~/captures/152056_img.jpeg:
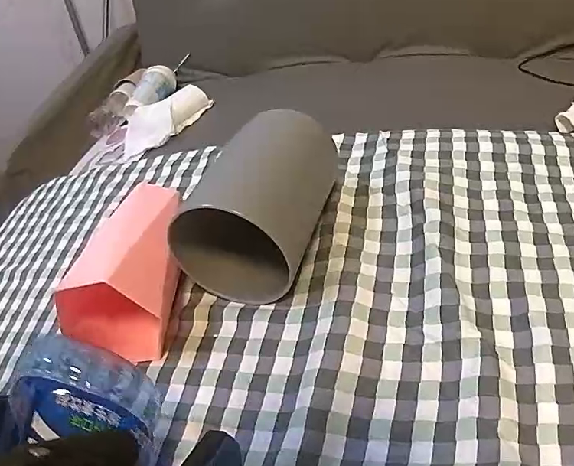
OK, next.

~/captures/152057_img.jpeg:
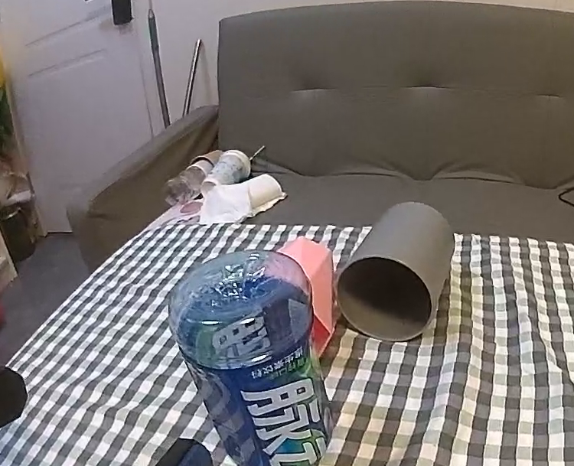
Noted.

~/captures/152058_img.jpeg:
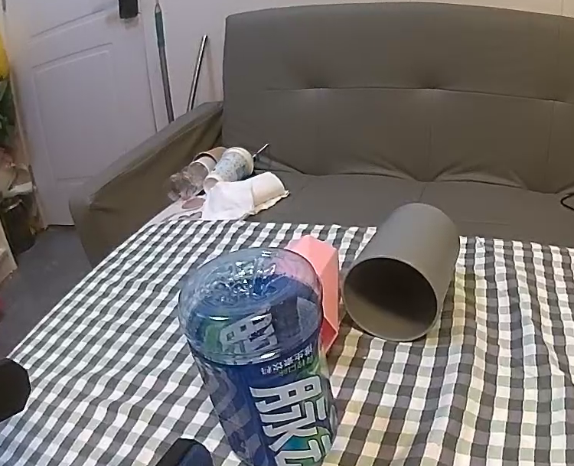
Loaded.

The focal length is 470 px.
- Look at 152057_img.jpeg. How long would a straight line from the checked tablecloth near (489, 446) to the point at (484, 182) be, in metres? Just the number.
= 0.945
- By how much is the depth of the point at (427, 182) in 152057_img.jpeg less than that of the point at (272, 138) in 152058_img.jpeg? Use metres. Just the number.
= 0.177
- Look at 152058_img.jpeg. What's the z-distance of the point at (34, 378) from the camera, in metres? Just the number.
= 0.344
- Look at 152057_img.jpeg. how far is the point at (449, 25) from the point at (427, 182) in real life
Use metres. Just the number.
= 0.397
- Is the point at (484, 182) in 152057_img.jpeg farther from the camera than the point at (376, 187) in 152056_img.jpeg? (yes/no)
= yes
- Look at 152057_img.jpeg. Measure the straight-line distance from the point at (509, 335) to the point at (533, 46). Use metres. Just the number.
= 0.922
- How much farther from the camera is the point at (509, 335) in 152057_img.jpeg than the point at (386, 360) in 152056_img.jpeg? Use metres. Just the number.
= 0.095
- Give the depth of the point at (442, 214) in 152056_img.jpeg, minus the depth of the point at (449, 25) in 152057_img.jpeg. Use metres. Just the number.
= -0.751
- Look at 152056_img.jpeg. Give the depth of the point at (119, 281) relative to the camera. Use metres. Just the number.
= 0.221
